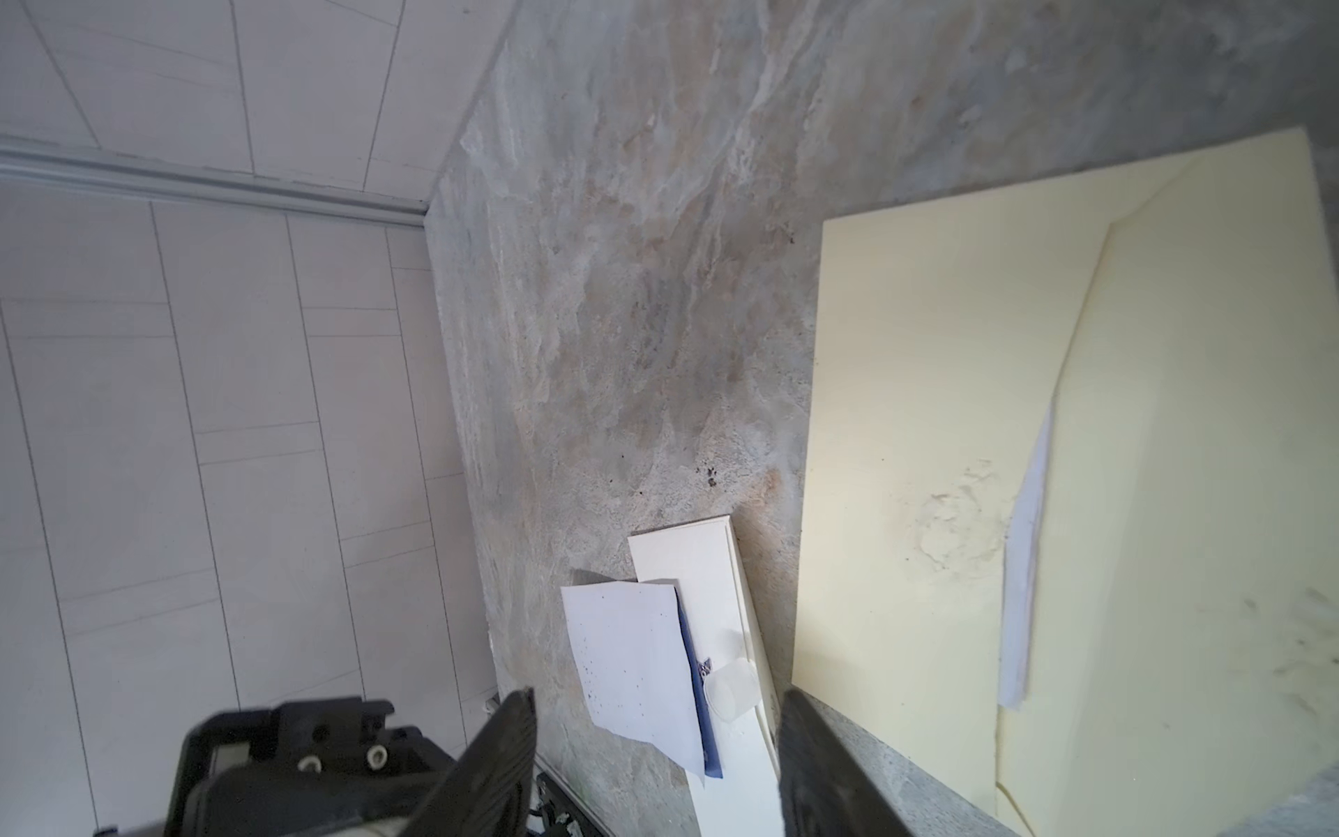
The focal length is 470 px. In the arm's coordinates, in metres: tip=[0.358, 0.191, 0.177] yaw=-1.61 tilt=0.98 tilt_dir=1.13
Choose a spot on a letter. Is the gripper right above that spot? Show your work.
Letter: pixel (1024, 579)
Where the gripper would land: (953, 553)
Error right in the picture: about 0.022 m
Error up in the picture: about -0.003 m
Picture right, in the arm's axes = (cos(yaw), sin(yaw)) = (cos(-1.61), sin(-1.61)) = (-0.039, -0.999)
Picture up, in the arm's axes = (-sin(yaw), cos(yaw)) = (0.999, -0.039)
Move = error right * picture right + error up * picture up = 0.022 * (-0.039, -0.999) + (-0.003) * (0.999, -0.039) = (-0.004, -0.022) m
Target = tip + move = (0.358, 0.191) + (-0.004, -0.022) = (0.354, 0.169) m
Length of the move = sqrt((-0.004)^2 + (-0.022)^2) = 0.022 m
Lined up (within 0.02 m)? 0.022 >= 0.02, so no
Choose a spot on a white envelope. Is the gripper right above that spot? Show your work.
White envelope: pixel (689, 559)
Where the gripper would land: (953, 553)
Error right in the picture: about -0.155 m
Error up in the picture: about -0.048 m
Picture right, in the arm's axes = (cos(yaw), sin(yaw)) = (cos(-1.61), sin(-1.61)) = (-0.039, -0.999)
Picture up, in the arm's axes = (-sin(yaw), cos(yaw)) = (0.999, -0.039)
Move = error right * picture right + error up * picture up = -0.155 * (-0.039, -0.999) + (-0.048) * (0.999, -0.039) = (-0.042, 0.157) m
Target = tip + move = (0.358, 0.191) + (-0.042, 0.157) = (0.316, 0.348) m
Length of the move = sqrt((-0.042)^2 + 0.157^2) = 0.163 m
Lined up (within 0.02 m)? 0.163 >= 0.02, so no
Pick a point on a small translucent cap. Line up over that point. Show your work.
Small translucent cap: pixel (731, 692)
Where the gripper would land: (953, 553)
Error right in the picture: about -0.108 m
Error up in the picture: about -0.109 m
Picture right, in the arm's axes = (cos(yaw), sin(yaw)) = (cos(-1.61), sin(-1.61)) = (-0.039, -0.999)
Picture up, in the arm's axes = (-sin(yaw), cos(yaw)) = (0.999, -0.039)
Move = error right * picture right + error up * picture up = -0.108 * (-0.039, -0.999) + (-0.109) * (0.999, -0.039) = (-0.105, 0.112) m
Target = tip + move = (0.358, 0.191) + (-0.105, 0.112) = (0.253, 0.303) m
Length of the move = sqrt((-0.105)^2 + 0.112^2) = 0.154 m
Lined up before the move (within 0.02 m)? 0.154 >= 0.02, so no
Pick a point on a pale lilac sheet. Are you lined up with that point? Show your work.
Pale lilac sheet: pixel (630, 653)
Where the gripper would land: (953, 553)
Error right in the picture: about -0.225 m
Error up in the picture: about -0.142 m
Picture right, in the arm's axes = (cos(yaw), sin(yaw)) = (cos(-1.61), sin(-1.61)) = (-0.039, -0.999)
Picture up, in the arm's axes = (-sin(yaw), cos(yaw)) = (0.999, -0.039)
Move = error right * picture right + error up * picture up = -0.225 * (-0.039, -0.999) + (-0.142) * (0.999, -0.039) = (-0.133, 0.230) m
Target = tip + move = (0.358, 0.191) + (-0.133, 0.230) = (0.225, 0.421) m
Length of the move = sqrt((-0.133)^2 + 0.230^2) = 0.266 m
Lined up (within 0.02 m)? 0.266 >= 0.02, so no
